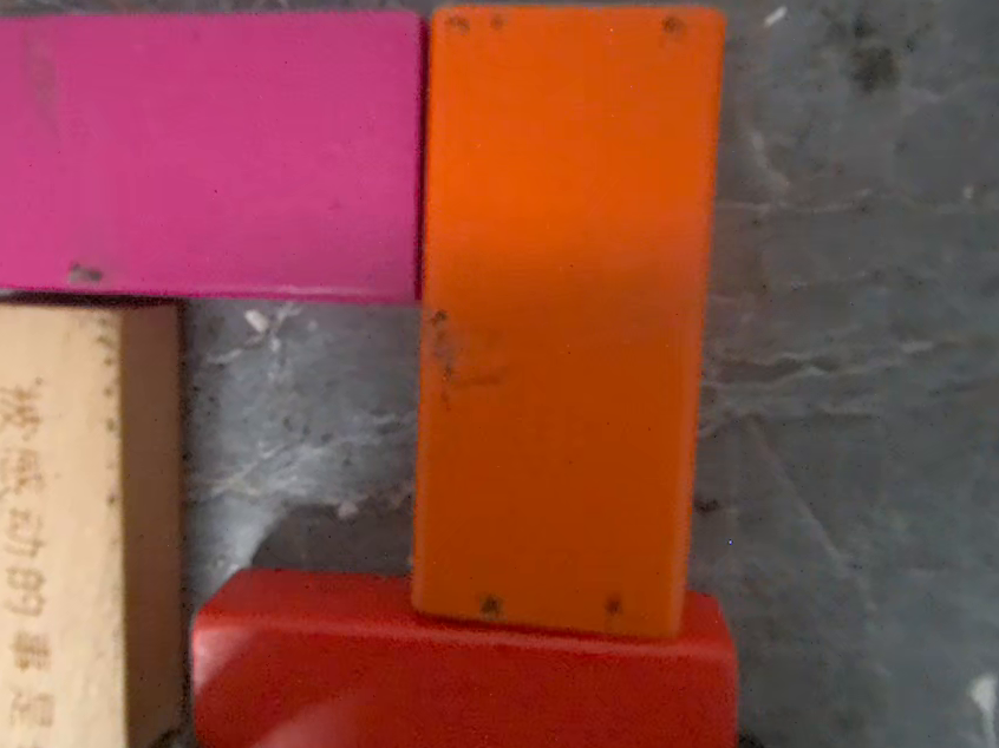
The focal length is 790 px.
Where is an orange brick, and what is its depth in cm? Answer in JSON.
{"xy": [574, 99], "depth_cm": 7.9}
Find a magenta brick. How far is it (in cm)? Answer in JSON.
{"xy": [134, 153], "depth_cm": 8.7}
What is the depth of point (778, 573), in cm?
9.5
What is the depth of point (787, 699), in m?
0.096
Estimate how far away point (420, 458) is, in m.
0.085
